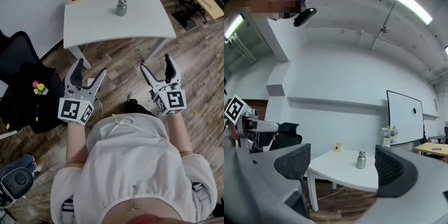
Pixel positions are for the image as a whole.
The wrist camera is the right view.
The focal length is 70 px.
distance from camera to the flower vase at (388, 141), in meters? 0.611
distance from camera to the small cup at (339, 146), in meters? 0.852
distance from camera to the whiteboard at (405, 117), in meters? 0.914
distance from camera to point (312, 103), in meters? 1.240
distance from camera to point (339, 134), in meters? 1.153
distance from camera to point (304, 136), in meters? 1.128
